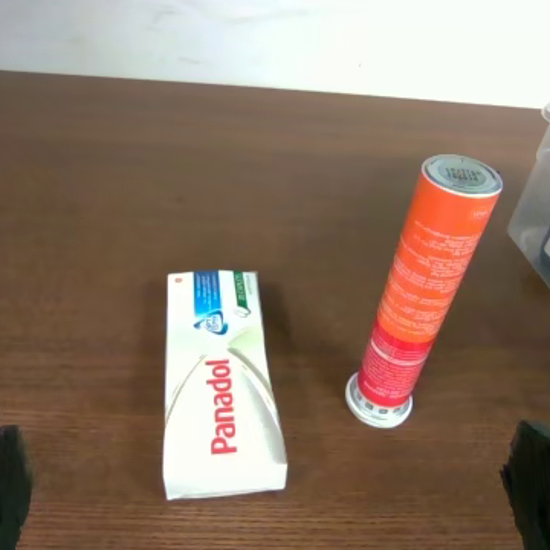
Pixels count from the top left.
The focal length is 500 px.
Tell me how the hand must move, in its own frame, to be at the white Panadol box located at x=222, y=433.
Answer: 2.1 centimetres left; 8.0 centimetres down; 8.8 centimetres forward
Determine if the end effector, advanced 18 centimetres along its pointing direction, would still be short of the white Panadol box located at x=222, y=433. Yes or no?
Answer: no
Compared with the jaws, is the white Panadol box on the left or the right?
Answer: left
